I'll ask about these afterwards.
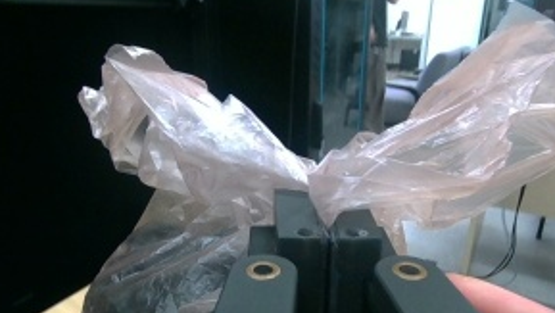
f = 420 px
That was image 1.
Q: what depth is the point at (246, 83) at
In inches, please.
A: Roughly 59.4 inches.
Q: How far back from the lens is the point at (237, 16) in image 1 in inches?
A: Roughly 57.0 inches.
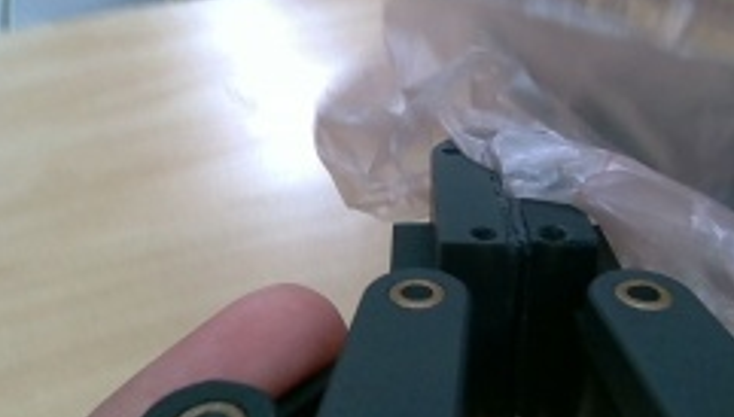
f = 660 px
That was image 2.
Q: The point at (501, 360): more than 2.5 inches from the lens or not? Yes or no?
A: Yes.
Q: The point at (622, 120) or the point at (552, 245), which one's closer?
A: The point at (552, 245).
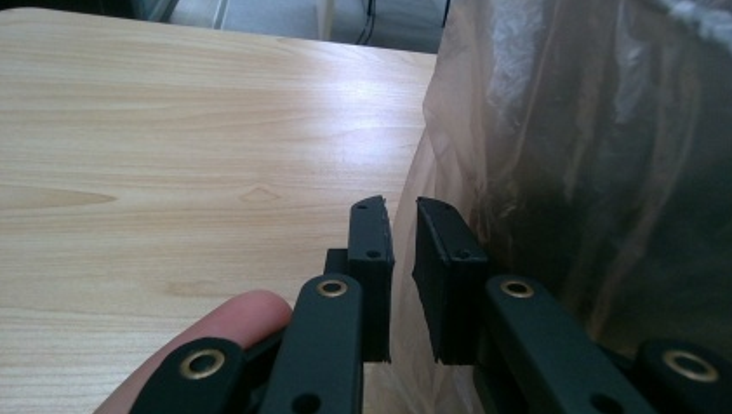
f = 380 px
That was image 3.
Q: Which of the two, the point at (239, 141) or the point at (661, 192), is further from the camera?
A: The point at (239, 141).
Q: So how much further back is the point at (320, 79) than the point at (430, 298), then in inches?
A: Roughly 8.4 inches.
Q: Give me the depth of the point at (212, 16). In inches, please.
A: Roughly 62.2 inches.
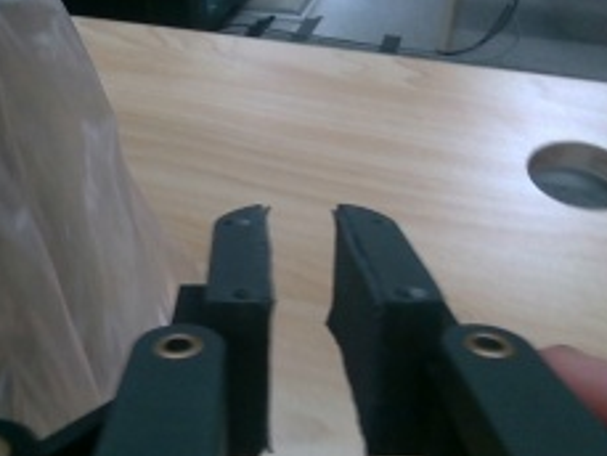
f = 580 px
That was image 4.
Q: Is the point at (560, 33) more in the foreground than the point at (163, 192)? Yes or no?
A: No.
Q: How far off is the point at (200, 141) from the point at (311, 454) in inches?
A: Roughly 7.1 inches.
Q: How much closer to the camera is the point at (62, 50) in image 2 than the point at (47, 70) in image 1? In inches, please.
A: 25.7 inches.
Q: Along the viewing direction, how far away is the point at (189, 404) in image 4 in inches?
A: Roughly 2.4 inches.
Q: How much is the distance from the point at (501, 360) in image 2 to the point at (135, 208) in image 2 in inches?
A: Roughly 11.0 inches.
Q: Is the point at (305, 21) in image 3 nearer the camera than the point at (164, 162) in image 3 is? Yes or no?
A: No.
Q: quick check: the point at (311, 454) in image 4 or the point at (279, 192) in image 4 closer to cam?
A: The point at (311, 454) in image 4.
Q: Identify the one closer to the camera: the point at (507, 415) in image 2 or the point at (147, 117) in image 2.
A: The point at (507, 415) in image 2.
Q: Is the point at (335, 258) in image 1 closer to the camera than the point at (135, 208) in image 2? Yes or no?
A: Yes.
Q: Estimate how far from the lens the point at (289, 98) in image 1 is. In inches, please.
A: Roughly 58.2 inches.
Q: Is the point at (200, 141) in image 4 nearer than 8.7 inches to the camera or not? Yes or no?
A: No.
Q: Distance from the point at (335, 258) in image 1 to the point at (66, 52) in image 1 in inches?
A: Roughly 49.2 inches.
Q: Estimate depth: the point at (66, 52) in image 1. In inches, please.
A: Roughly 45.0 inches.
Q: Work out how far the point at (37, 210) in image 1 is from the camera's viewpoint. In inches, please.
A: Roughly 44.5 inches.
